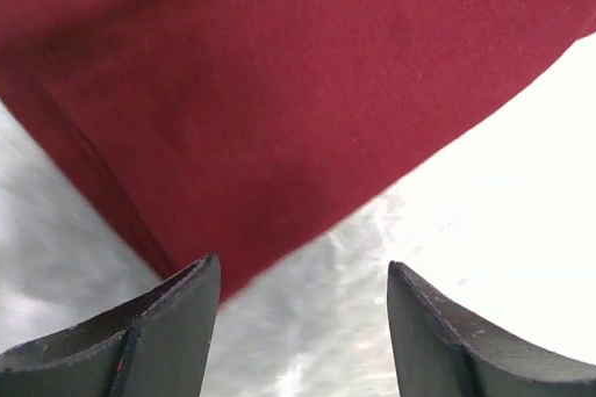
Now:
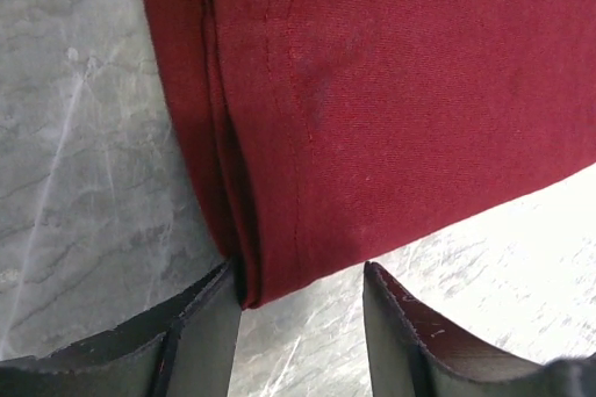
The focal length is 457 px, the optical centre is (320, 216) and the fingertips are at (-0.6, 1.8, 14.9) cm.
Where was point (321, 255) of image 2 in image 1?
[245, 252]
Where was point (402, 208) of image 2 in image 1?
[318, 189]
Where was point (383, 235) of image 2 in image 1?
[308, 219]
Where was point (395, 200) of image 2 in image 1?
[307, 184]
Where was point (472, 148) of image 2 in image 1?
[371, 112]
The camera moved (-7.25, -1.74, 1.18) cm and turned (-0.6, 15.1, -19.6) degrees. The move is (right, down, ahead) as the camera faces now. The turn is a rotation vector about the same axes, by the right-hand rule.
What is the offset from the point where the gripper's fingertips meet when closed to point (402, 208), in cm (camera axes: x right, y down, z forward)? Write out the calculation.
Match in image 1: (318, 189)
Lens distortion: small
With the camera's turn undone = (318, 189) rotated by (0.6, -15.1, 19.6) degrees = (207, 163)
Disparity in x = 207 − 402 = -195 px
Pixels from centre = 207 − 320 = -113 px
Depth = (focal length × move right − pixels from centre × move ahead) / disparity = (457 × (-7.25) − (-113) × 1.18) / (-195) = (-3313.25 − (-133.34)) / (-195) = -3179.91 / (-195) = 16.3 cm
Right of the camera = (x − centre x) × depth / focal length = (402 − 320) × 16.3 / 457 = 2.9 cm
Down from the camera = (y − centre y) × depth / focal length = (208 − 216) × 16.3 / 457 = -0.3 cm
Offset = (right, down, depth) − fingertips = (2.9, -0.3, 16.3) − (-0.6, 1.8, 14.9) = (3.5, -2.1, 1.4) cm
If I closed now, would that point be between the fingertips? no
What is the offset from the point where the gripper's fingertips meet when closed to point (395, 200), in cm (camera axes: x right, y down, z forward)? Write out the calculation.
Match in image 1: (307, 184)
Lens distortion: small
With the camera's turn undone = (307, 184) rotated by (0.6, -15.1, 19.6) degrees = (198, 154)
Disparity in x = 198 − 395 = -197 px
Pixels from centre = 198 − 320 = -122 px
Depth = (focal length × move right − pixels from centre × move ahead) / disparity = (457 × (-7.25) − (-122) × 1.18) / (-197) = (-3313.25 − (-143.96)) / (-197) = -3169.29 / (-197) = 16.1 cm
Right of the camera = (x − centre x) × depth / focal length = (395 − 320) × 16.1 / 457 = 2.6 cm
Down from the camera = (y − centre y) × depth / focal length = (200 − 216) × 16.1 / 457 = -0.6 cm
Offset = (right, down, depth) − fingertips = (2.6, -0.6, 16.1) − (-0.6, 1.8, 14.9) = (3.2, -2.4, 1.2) cm
If I closed now, would that point be between the fingertips? no
